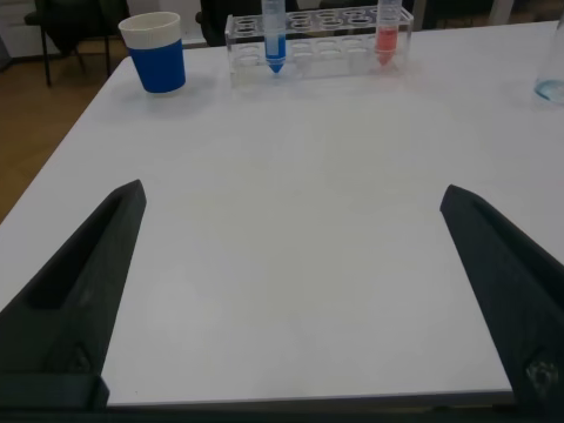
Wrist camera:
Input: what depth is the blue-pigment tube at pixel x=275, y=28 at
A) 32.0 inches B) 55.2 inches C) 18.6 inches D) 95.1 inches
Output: C) 18.6 inches
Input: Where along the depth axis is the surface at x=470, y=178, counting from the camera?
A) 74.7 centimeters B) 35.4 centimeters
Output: B) 35.4 centimeters
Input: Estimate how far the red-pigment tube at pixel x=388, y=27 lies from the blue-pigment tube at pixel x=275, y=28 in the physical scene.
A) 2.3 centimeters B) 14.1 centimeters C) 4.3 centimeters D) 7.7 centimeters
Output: B) 14.1 centimeters
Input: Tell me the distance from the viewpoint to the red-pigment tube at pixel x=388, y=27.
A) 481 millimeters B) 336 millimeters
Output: A) 481 millimeters
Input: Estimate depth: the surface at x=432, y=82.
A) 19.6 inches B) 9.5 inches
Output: A) 19.6 inches
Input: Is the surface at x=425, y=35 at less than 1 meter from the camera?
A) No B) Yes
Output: B) Yes
